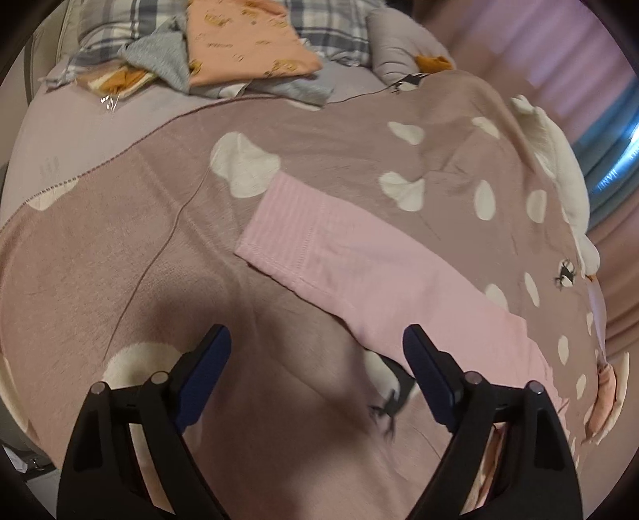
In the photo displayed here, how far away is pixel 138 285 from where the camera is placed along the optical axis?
0.113 meters

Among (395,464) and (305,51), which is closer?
(395,464)

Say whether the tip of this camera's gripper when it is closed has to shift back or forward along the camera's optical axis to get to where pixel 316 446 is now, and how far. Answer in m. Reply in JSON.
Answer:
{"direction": "back", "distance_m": 0.020}

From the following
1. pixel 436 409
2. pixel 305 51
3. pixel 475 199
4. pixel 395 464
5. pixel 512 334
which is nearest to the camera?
pixel 436 409

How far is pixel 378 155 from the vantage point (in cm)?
28.5

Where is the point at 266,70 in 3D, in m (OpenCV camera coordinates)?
(-0.065, -0.235, 0.227)

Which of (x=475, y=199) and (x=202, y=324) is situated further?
(x=475, y=199)

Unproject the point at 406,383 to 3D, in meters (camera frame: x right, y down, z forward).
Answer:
(0.062, 0.087, 0.155)

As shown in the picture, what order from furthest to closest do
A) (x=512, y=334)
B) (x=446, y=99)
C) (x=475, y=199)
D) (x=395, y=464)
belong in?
(x=446, y=99) → (x=475, y=199) → (x=512, y=334) → (x=395, y=464)

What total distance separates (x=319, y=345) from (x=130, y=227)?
145 mm

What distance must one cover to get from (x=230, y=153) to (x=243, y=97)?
129mm

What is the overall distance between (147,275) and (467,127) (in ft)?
1.666

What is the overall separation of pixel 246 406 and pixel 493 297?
300 mm

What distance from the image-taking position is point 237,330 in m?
0.127

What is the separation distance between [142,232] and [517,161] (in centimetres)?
58.1

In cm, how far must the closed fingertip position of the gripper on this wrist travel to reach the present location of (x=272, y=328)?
2.8

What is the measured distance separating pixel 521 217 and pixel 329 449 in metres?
0.496

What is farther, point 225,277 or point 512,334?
point 512,334

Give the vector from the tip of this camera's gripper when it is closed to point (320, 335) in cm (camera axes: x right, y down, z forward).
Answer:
(0.0, 1.0, 1.6)

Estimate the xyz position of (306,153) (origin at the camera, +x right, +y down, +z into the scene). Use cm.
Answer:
(-1.3, -10.6, 22.3)

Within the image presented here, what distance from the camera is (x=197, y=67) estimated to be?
0.621ft

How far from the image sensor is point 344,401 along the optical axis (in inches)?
5.13

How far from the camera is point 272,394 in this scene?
0.387 ft

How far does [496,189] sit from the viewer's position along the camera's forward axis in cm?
33.7

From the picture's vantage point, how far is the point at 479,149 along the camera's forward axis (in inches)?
12.73

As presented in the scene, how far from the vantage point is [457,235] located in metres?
0.272

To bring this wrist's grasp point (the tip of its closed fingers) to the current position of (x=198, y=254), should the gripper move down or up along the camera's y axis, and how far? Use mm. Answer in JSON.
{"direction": "up", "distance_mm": 39}
